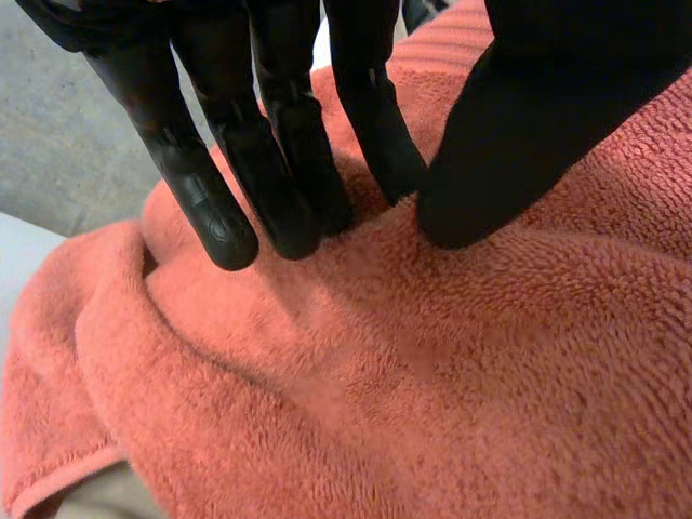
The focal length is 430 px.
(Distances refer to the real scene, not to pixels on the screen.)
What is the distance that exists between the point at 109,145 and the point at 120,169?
0.030 metres

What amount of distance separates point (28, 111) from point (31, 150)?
42 millimetres

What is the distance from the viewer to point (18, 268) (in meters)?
0.411

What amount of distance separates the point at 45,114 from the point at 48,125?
1.3 centimetres

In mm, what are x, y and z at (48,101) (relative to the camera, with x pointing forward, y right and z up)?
(461, -328, 178)

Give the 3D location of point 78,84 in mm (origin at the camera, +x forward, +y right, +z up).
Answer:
(467, -298, 198)

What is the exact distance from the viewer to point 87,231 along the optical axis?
1.719ft

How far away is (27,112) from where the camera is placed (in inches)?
18.00

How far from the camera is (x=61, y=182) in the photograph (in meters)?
0.494

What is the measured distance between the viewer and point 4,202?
479 mm

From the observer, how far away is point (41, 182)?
48.6 centimetres

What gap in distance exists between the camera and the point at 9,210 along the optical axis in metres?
0.483

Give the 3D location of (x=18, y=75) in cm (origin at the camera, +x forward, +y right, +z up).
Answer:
(44.3, -34.5, 19.8)

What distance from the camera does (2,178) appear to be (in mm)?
469

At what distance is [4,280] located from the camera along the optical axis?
0.387m

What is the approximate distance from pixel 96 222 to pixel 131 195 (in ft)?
0.176
